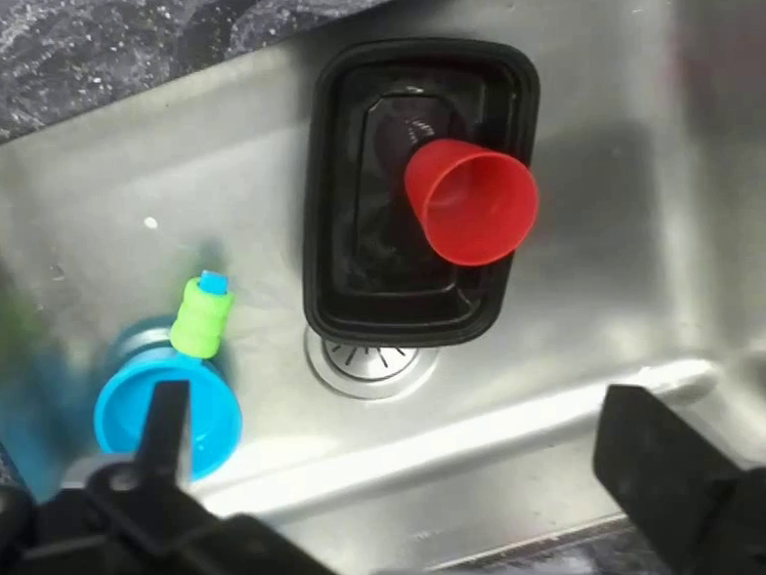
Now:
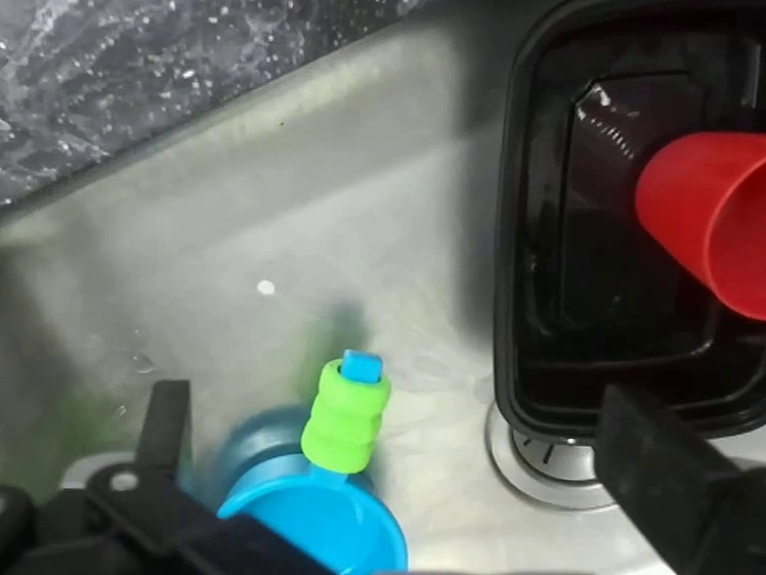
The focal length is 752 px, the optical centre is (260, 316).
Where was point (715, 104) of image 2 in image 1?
[458, 120]
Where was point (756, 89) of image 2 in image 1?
[482, 113]
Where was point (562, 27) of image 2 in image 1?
[350, 61]
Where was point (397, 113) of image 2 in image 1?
[248, 105]
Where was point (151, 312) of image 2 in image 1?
[64, 234]
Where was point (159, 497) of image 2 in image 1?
on the gripper
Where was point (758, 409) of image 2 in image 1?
[476, 327]
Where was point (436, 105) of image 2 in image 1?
[275, 102]
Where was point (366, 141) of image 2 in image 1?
[225, 123]
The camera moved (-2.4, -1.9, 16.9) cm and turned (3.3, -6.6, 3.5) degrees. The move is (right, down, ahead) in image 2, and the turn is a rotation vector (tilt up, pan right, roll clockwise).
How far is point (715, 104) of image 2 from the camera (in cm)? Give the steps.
Match in image 1: (458, 120)
Lens distortion: small
With the camera's turn undone = (458, 120) rotated by (-3.3, 6.6, -3.5) degrees = (539, 145)
Parallax in x = 539 - 715 = -176 px
Pixels from centre = 539 - 260 = 279 px
Depth = (focal length · move right - pixels from centre · move ahead) / parallax = (752 · (-2.4) - 279 · 16.9) / (-176) = (-1804.8 - 4715.1) / (-176) = -6519.9 / (-176) = 37.0 cm
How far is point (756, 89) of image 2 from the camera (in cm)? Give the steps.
Match in image 1: (482, 113)
Lens distortion: small
With the camera's turn undone = (482, 113) rotated by (-3.3, 6.6, -3.5) degrees = (564, 135)
Parallax in x = 564 - 756 = -192 px
Pixels from centre = 564 - 260 = 304 px
Depth = (focal length · move right - pixels from centre · move ahead) / parallax = (752 · (-2.4) - 304 · 16.9) / (-192) = (-1804.8 - 5137.6) / (-192) = -6942.4 / (-192) = 36.2 cm
